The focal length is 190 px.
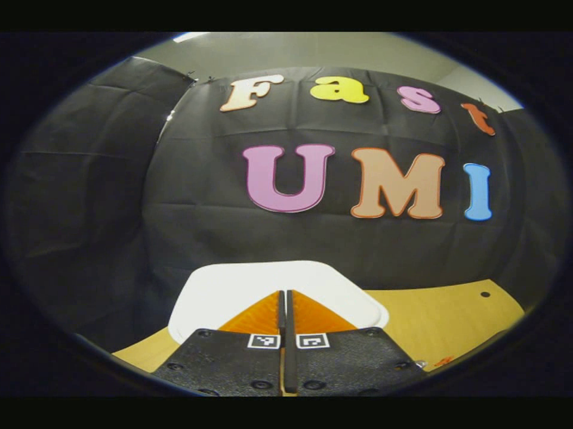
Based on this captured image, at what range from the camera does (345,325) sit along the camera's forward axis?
0.087m

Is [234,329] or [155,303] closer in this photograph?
[234,329]

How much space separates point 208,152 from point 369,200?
0.637 meters

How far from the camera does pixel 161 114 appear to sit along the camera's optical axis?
62.6 cm

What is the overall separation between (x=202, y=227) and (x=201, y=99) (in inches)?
27.43

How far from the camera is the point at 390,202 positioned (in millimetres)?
543

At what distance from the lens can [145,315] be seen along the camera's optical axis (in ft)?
1.882

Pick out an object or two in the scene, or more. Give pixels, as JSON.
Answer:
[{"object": "garbage bin", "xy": [239, 286]}]

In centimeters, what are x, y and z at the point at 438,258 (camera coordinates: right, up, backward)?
(55.6, -18.3, -50.4)

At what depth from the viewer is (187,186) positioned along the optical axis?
26.64 inches

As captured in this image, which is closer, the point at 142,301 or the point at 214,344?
the point at 214,344

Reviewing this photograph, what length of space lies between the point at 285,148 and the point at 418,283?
76.1 centimetres

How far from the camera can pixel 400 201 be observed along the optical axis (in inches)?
20.89

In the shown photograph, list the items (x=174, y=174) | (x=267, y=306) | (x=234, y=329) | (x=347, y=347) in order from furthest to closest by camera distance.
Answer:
(x=174, y=174) > (x=267, y=306) > (x=234, y=329) > (x=347, y=347)

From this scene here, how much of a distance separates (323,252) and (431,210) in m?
0.418

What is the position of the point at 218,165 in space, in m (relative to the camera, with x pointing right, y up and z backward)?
(-0.262, 0.214, -0.672)

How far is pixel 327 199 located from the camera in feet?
1.975

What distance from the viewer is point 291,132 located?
599 mm
